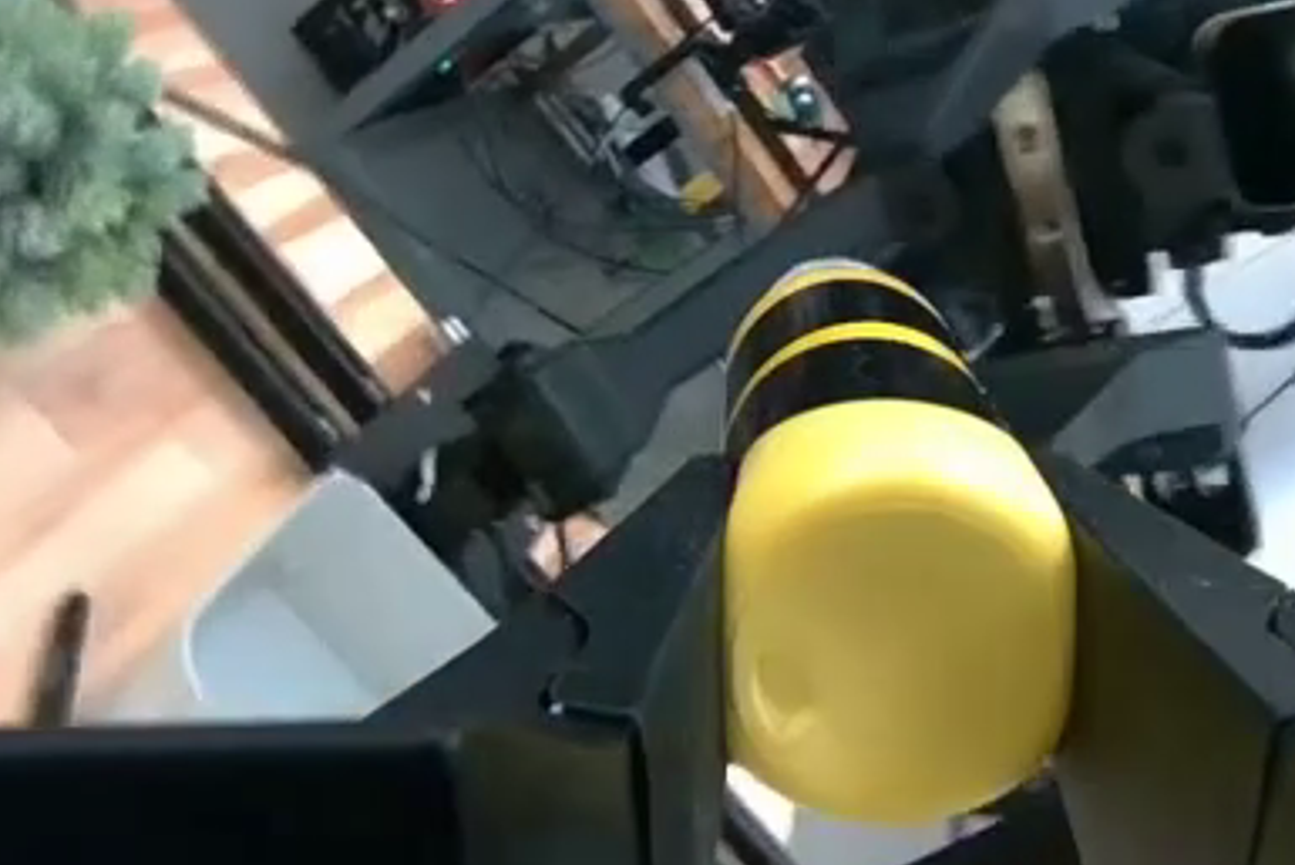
To move the yellow bottle at x=896, y=563 to the centre of the picture, should it be slid left or right?
1) left
2) right
Answer:
1
Sorting the image centre and the yellow bottle at x=896, y=563 by x ascending, which comes first, the object or the centre?
1) the centre
2) the object
Answer:
1
